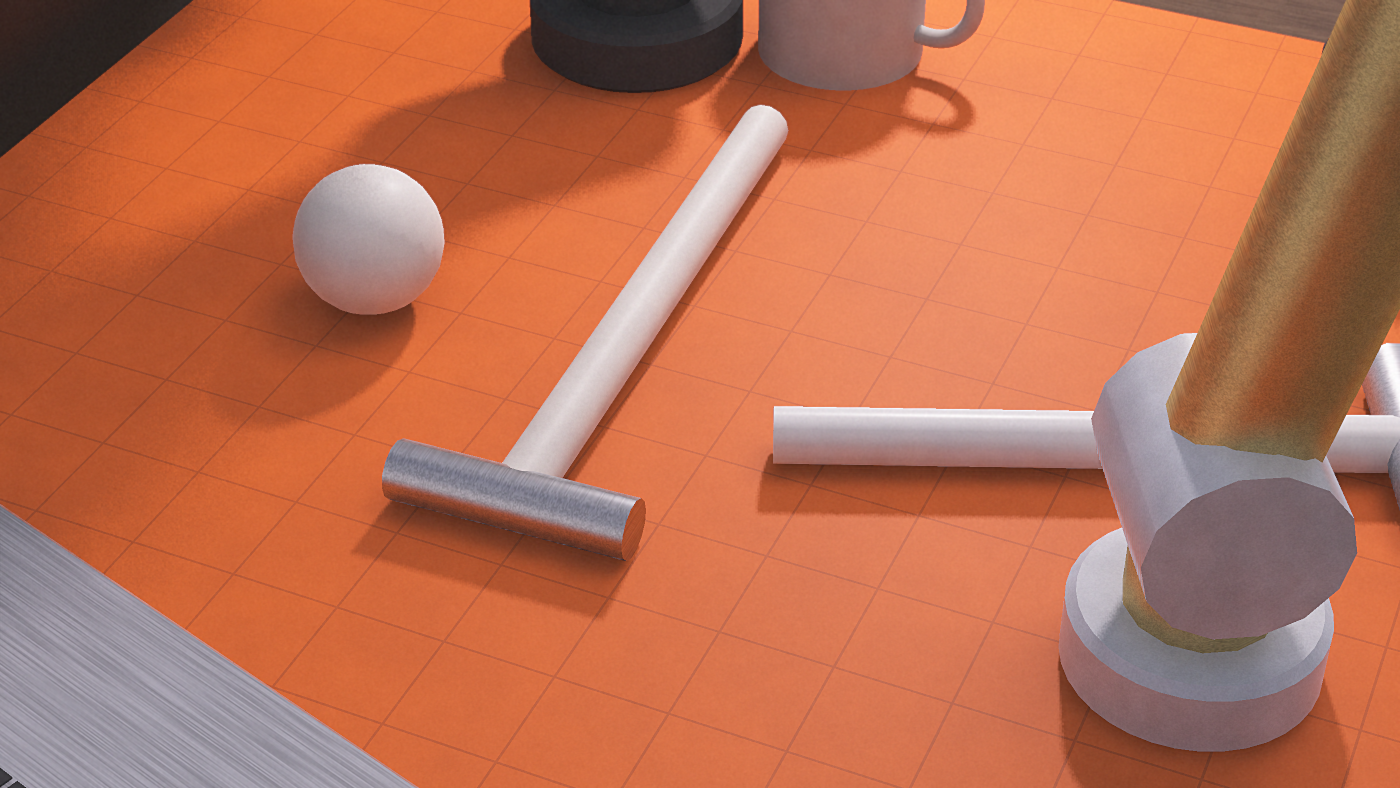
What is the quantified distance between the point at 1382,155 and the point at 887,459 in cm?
31.4

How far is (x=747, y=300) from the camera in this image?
3.777 ft

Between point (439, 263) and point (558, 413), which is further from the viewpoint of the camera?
point (439, 263)

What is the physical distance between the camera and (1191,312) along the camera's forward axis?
1143 millimetres

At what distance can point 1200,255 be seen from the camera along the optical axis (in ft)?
3.87

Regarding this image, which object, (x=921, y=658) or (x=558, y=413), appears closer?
(x=921, y=658)

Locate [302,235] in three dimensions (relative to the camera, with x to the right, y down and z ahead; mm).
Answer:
(-183, -73, 1108)

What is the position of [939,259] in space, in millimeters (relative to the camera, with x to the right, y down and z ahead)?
(117, -66, 1177)

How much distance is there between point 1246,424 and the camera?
84.9 cm

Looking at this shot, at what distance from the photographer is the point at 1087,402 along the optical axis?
1089 millimetres

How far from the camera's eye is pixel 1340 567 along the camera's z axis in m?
0.87

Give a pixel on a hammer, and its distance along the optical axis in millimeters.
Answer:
(592,382), 1063 millimeters

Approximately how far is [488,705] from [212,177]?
410mm

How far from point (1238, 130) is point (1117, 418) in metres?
0.41

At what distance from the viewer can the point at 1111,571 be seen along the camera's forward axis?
95.0 cm

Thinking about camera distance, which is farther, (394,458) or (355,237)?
(355,237)

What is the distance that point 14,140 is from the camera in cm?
131.7

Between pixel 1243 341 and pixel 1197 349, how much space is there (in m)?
0.03
